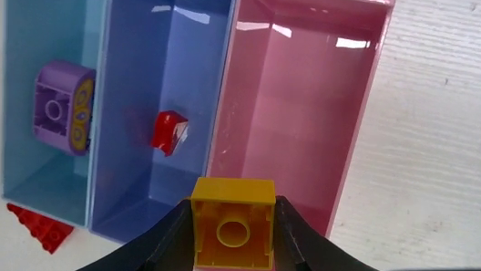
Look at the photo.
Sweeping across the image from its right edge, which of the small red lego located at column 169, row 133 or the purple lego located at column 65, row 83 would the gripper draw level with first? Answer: The small red lego
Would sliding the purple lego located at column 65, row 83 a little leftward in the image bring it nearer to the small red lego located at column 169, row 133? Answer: No
